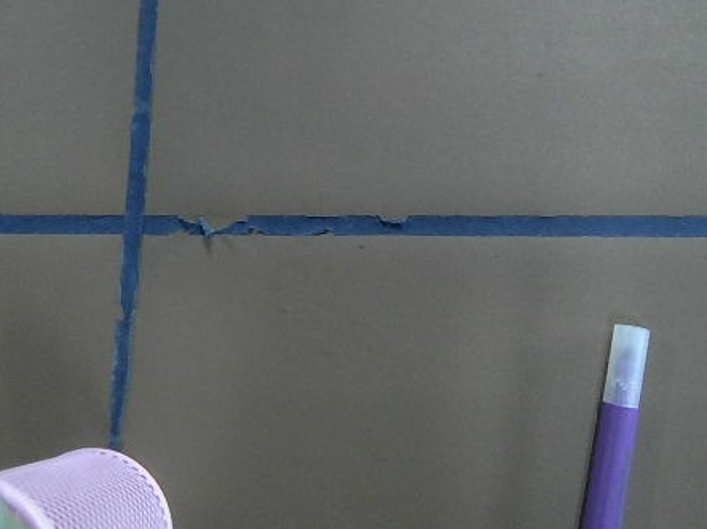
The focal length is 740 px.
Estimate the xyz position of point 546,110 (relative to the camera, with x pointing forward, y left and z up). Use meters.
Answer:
(0.348, -0.093, 0.074)

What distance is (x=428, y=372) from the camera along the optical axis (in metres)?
0.344

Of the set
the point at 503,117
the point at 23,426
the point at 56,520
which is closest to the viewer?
the point at 56,520

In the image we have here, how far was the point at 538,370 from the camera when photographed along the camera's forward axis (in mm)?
335

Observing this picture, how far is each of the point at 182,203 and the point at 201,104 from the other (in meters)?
0.052

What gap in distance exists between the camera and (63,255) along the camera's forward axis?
381 mm

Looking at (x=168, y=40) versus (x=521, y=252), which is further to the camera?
(x=168, y=40)

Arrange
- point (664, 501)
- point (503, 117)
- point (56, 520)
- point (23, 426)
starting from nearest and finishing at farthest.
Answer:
point (56, 520) → point (664, 501) → point (503, 117) → point (23, 426)

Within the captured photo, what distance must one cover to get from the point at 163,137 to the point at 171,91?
0.025 meters

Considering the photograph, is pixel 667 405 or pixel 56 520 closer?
pixel 56 520

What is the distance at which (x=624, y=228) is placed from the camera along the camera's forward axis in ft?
1.101

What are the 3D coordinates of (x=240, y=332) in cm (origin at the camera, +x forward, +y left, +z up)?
(36.1, 5.4, -3.2)

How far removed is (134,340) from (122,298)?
22mm

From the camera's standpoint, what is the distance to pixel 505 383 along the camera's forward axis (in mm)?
337

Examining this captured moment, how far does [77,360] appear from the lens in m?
0.373

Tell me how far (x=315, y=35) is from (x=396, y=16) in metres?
0.042

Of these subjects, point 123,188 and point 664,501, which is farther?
point 123,188

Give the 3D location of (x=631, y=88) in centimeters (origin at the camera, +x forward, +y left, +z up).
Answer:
(34.2, -13.3, 8.4)

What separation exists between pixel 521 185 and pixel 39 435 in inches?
10.33

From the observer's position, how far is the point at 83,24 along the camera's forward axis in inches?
15.57

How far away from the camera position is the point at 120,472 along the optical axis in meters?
0.346

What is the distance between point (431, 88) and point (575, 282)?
117mm

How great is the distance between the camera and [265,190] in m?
0.367
